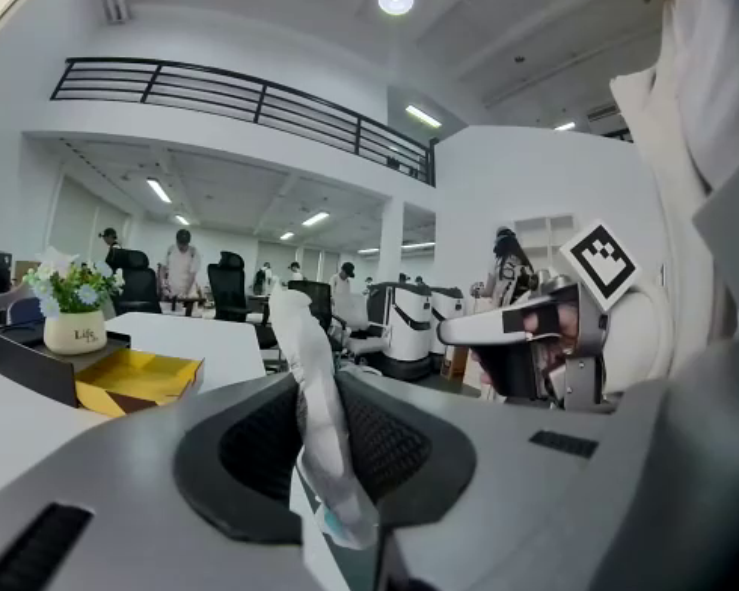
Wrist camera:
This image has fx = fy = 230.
| estimated 3D distance, the spot at pixel [480, 220] to the spot at pixel [349, 115] | 2.5 m. |
| the spot at pixel [484, 323] z-depth | 0.2 m. |
| the spot at pixel [397, 352] z-depth | 2.5 m. |
| estimated 3D distance, the spot at pixel [430, 371] to the spot at pixel [276, 189] | 3.6 m. |
| measured depth of the spot at pixel [480, 220] | 3.1 m. |
| the spot at pixel [370, 86] depth (from camera) | 3.1 m. |
